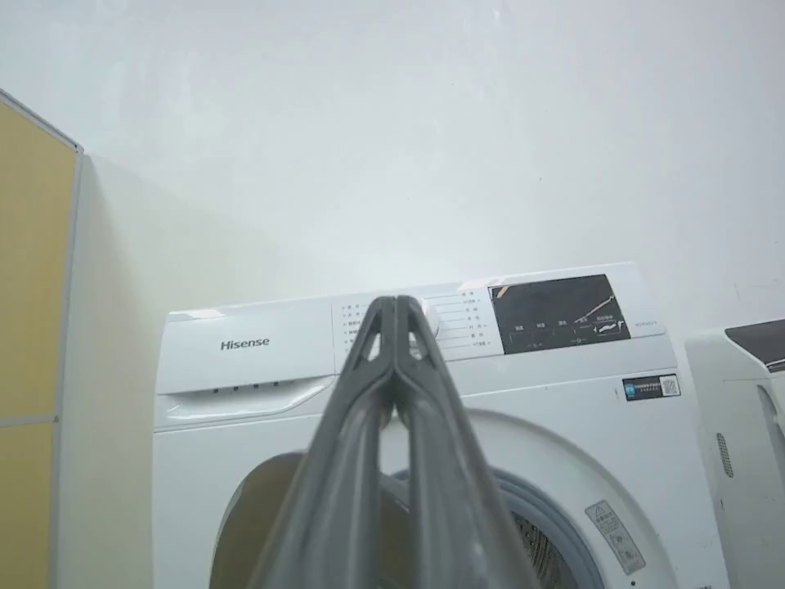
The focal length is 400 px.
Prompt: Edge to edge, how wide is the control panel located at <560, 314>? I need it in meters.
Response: It's about 0.08 meters across.

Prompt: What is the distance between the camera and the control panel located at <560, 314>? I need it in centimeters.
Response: About 47 centimeters from the camera.

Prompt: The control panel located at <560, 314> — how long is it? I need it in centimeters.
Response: Looks like 15 centimeters.

